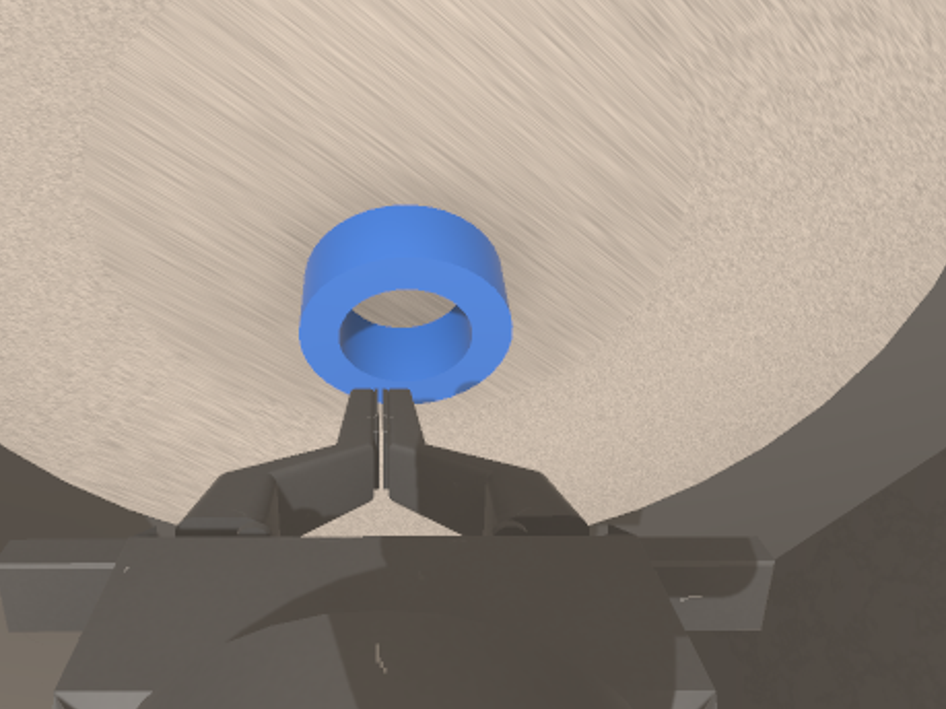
(1) Along the gripper's forward direction, how far do the fingertips have left to the roll of tape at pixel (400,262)?
Solution: 0.022 metres.
(2) Which way is the roll of tape from the fingertips, left or right, and how far?
Solution: It's 0.004 metres to the right.
(3) to reach the plate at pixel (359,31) the gripper should move how much each direction in its frame
Solution: Estimate: 0.004 metres to the left, 0.073 metres up and 0.022 metres forward.
(4) Camera distance of the spot at pixel (940,161)?
Solution: The camera is 0.149 metres from the spot at pixel (940,161).
(5) how far to strafe and how far to raise or lower to aim at the spot at pixel (940,161)
Solution: Move the gripper 0.111 metres to the right and 0.049 metres up.
